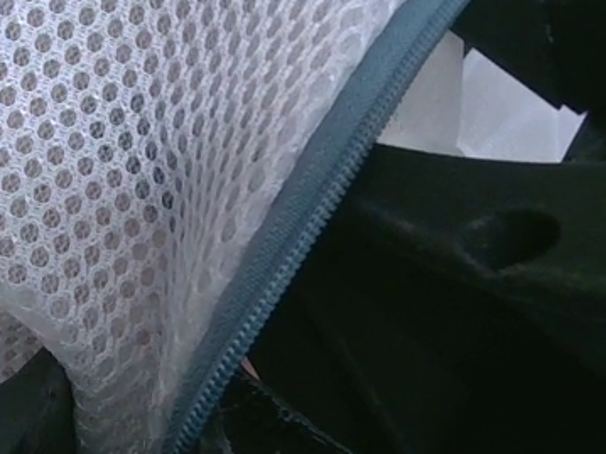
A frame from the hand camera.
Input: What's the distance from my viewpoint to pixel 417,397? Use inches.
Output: The camera is separated from pixel 417,397 by 3.9 inches.
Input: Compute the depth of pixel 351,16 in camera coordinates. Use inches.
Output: The depth of pixel 351,16 is 4.0 inches.
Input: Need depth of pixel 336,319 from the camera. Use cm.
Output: The depth of pixel 336,319 is 10.7 centimeters.
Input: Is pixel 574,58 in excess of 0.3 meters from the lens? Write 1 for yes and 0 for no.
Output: 0
